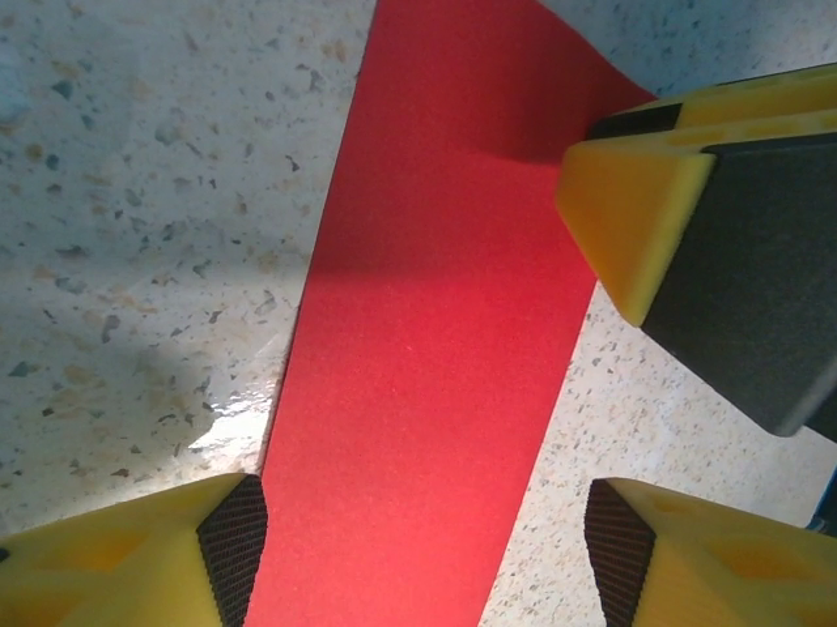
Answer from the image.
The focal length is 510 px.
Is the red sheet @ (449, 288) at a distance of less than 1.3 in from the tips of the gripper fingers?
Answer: Nope
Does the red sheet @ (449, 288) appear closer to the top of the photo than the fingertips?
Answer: Yep
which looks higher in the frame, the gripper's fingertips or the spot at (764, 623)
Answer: The gripper's fingertips
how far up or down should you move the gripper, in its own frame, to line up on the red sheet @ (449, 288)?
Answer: Up 0.8 in
